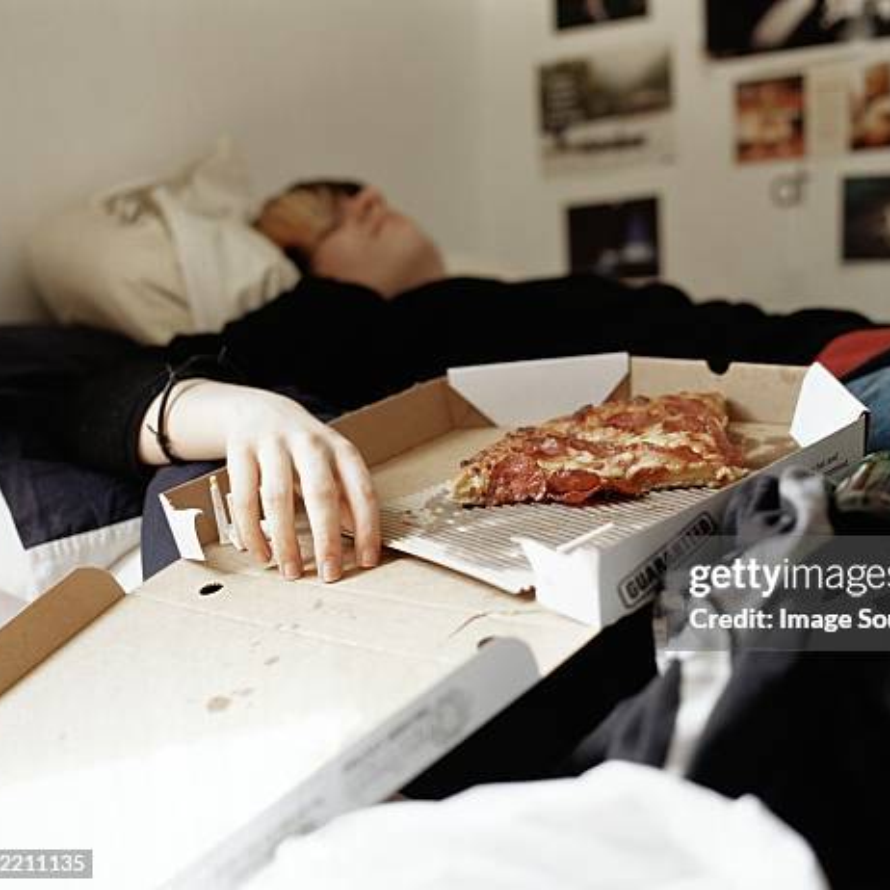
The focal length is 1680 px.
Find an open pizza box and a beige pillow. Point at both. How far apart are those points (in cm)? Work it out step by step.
Open pizza box: pixel (557, 538), depth ≈ 112.3 cm
Beige pillow: pixel (160, 255), depth ≈ 176.4 cm
Difference across the image ≈ 49.2 cm
Depth difference = 176.4 - 112.3 = 64.1 cm
Straight-line distance = sqrt(difference across the image^2 + depth difference^2) = sqrt(49.2^2 + 64.1^2) = 80.8 cm
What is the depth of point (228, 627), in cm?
107.9
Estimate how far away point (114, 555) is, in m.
1.43
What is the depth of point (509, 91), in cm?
253.0
